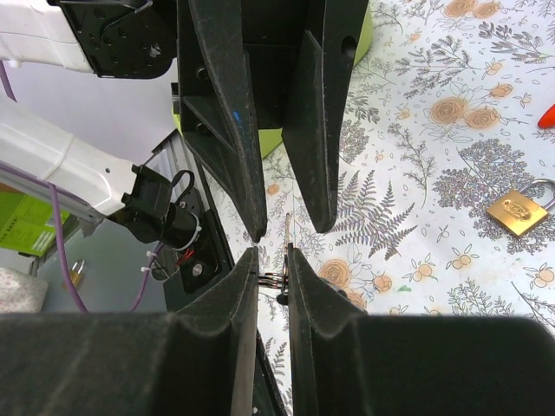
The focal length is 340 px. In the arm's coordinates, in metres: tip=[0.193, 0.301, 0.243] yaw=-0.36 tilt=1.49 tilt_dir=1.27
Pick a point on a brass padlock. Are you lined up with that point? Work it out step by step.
Brass padlock: pixel (515, 210)
Spot straight below the gripper: (413, 352)
Gap right in the picture ≈ 0.117 m
Gap up in the picture ≈ 0.105 m
Picture right, in the arm's axes = (cos(yaw), sin(yaw)) = (cos(-0.36), sin(-0.36)) = (0.936, -0.352)
Picture up, in the arm's axes = (-sin(yaw), cos(yaw)) = (0.352, 0.936)
Move = gap right × picture right + gap up × picture up = 0.117 × (0.936, -0.352) + 0.105 × (0.352, 0.936) = (0.146, 0.057) m
New position = tip + move = (0.193, 0.301) + (0.146, 0.057) = (0.339, 0.358) m
Distance to move = √(0.146² + 0.057²) = 0.157 m
Lined up (within 0.02 m)? 0.157 ≥ 0.02, so no
